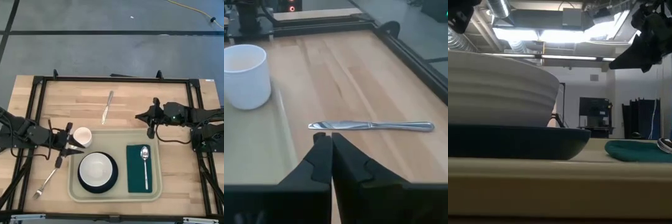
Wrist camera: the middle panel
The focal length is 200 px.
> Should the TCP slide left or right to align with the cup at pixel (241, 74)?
I'm going with left.
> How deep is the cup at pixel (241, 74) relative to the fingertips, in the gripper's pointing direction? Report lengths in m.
Close to 0.208 m.
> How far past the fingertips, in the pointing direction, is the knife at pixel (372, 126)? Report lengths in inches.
The knife at pixel (372, 126) is 8.8 in ahead.
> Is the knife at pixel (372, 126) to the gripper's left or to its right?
It's right for the knife at pixel (372, 126).
